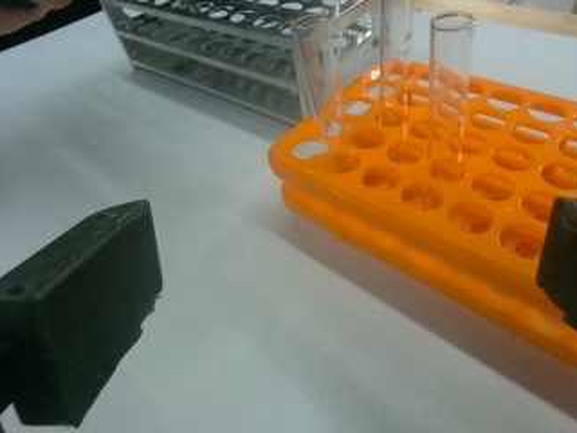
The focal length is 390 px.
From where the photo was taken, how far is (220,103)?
1.139 ft

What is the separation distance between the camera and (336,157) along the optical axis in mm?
199

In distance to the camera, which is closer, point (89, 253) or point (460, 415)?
point (89, 253)

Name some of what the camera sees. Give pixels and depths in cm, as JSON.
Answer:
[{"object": "orange rack", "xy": [496, 208], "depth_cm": 15.7}]

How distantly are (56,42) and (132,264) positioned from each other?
54.1cm

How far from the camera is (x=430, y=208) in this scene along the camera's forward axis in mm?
171

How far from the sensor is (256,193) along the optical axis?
0.861 ft

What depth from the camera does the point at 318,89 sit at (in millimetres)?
167

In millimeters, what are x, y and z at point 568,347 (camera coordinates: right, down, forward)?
(107, 50, 141)

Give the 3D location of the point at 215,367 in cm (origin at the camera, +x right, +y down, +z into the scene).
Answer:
(-3.3, 7.0, 18.5)

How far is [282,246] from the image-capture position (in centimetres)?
22.8

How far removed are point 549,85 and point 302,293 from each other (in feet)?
0.843

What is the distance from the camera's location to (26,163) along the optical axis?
12.92 inches

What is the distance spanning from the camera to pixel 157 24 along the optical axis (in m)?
0.357

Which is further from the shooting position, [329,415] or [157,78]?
[157,78]

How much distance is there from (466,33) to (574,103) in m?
0.108

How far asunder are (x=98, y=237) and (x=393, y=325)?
0.147m

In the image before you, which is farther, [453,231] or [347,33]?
[347,33]
